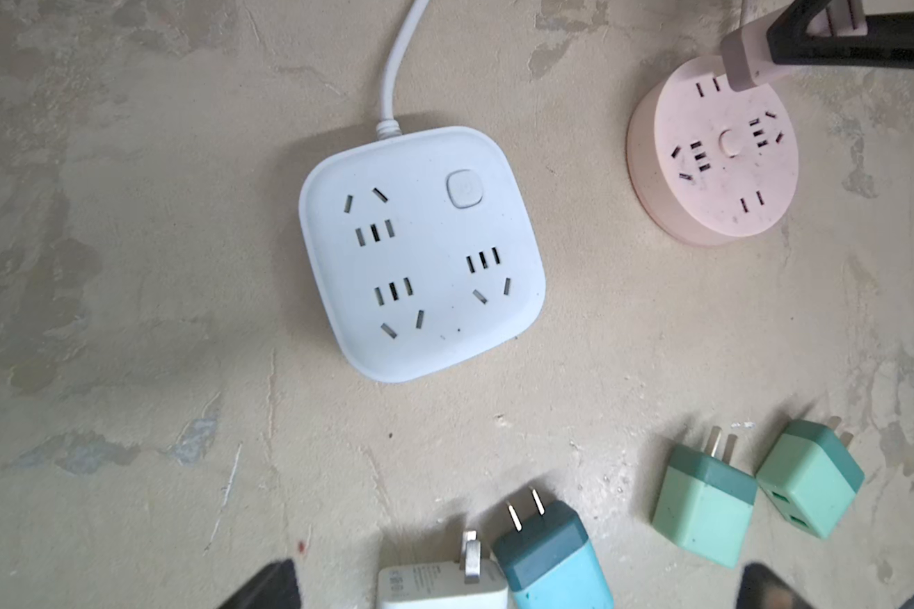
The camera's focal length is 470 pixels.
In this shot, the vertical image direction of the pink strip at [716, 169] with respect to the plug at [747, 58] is down.
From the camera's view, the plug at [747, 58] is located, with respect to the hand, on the right.
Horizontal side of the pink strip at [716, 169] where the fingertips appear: left
